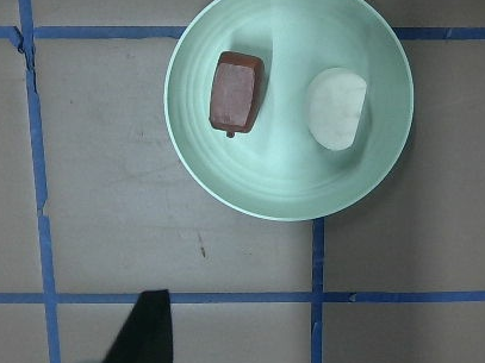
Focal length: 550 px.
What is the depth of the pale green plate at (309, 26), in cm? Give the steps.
Real span ≈ 19.6 cm
Opposite edges: (202, 11), (376, 185)
Apparent span = √((376 − 202)² + (185 − 11)²) = 246 px
Depth = focal length × real span ÷ apparent span = 550 × 19.6 ÷ 246 = 43.8 cm
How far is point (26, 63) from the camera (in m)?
0.453
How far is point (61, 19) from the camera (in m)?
0.448
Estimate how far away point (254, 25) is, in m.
0.447
